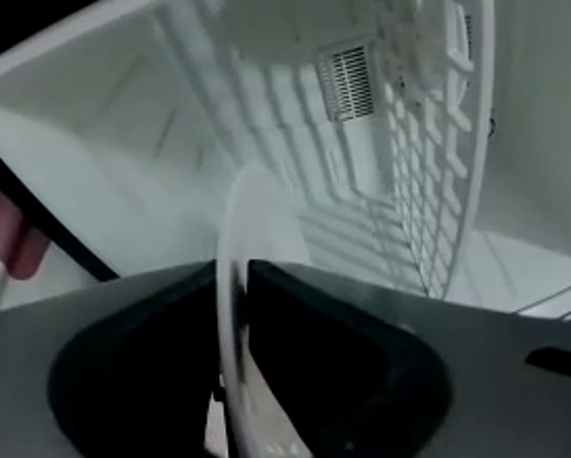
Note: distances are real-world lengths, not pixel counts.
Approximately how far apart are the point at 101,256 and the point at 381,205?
353 mm

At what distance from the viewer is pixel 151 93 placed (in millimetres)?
230

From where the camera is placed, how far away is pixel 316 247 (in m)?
0.43

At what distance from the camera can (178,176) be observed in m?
0.27

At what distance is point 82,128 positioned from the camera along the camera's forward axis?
15.6 cm

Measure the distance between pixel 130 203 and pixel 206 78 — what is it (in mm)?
164

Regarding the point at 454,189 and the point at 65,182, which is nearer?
the point at 65,182

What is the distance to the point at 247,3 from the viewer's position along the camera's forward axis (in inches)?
8.91

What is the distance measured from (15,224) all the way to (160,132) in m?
0.13

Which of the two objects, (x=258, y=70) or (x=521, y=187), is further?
(x=521, y=187)

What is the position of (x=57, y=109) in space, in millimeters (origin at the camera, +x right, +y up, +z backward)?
(-123, 56, -136)

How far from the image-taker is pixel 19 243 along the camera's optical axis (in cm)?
16.1

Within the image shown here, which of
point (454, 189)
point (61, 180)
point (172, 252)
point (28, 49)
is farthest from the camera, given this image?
point (172, 252)

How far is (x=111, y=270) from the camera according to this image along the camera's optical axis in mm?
193

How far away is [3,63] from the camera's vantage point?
7.5 cm

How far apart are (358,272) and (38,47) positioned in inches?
14.97

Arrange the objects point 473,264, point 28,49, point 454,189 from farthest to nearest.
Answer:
point 473,264, point 454,189, point 28,49

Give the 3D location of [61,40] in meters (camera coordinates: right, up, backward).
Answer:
(-0.071, 0.054, -0.071)

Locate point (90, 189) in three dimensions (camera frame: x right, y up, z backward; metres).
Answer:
(-0.113, 0.017, -0.166)

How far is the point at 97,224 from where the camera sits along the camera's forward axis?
0.17m

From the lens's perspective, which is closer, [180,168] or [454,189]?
[454,189]

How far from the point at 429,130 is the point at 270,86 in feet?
0.59

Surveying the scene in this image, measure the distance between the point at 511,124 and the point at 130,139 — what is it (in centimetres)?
43.6
